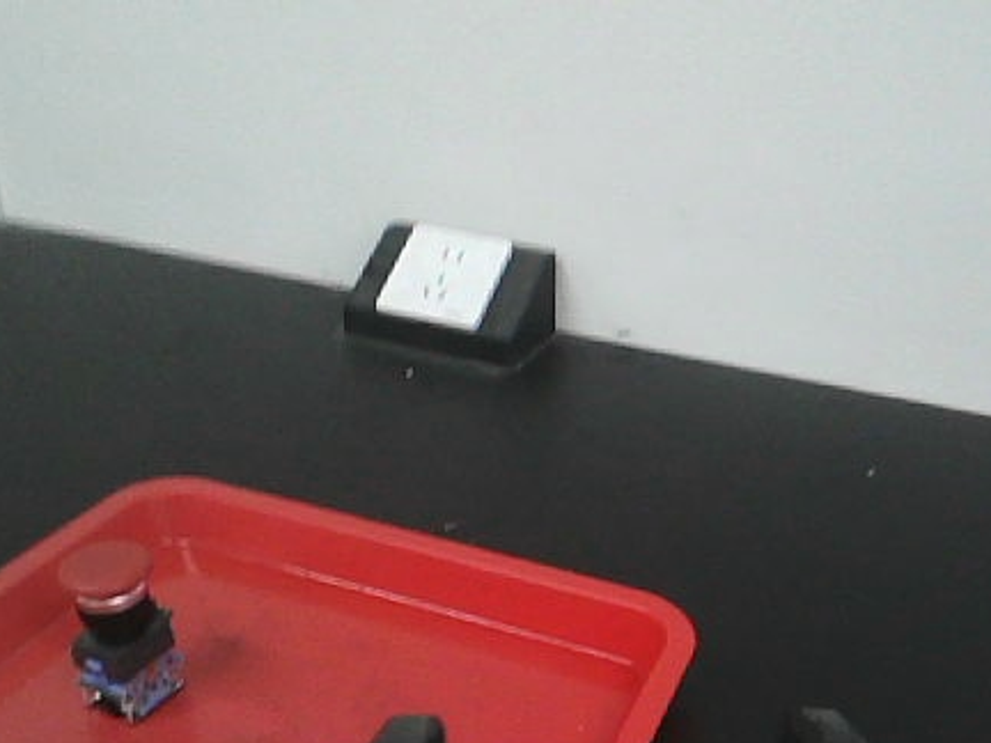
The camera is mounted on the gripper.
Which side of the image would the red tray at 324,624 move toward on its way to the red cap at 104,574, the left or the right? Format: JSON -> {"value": "left"}
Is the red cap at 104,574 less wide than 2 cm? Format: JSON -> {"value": false}
